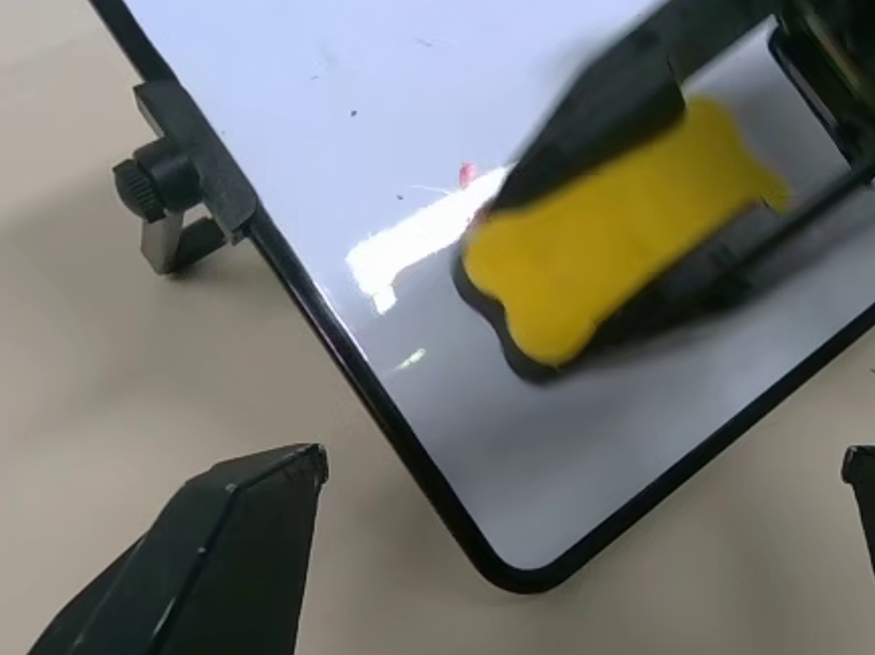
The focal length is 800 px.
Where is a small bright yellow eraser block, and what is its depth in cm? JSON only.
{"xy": [561, 260], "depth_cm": 15.3}
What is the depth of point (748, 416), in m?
0.177
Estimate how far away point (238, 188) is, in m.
0.151
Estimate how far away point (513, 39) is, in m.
0.174
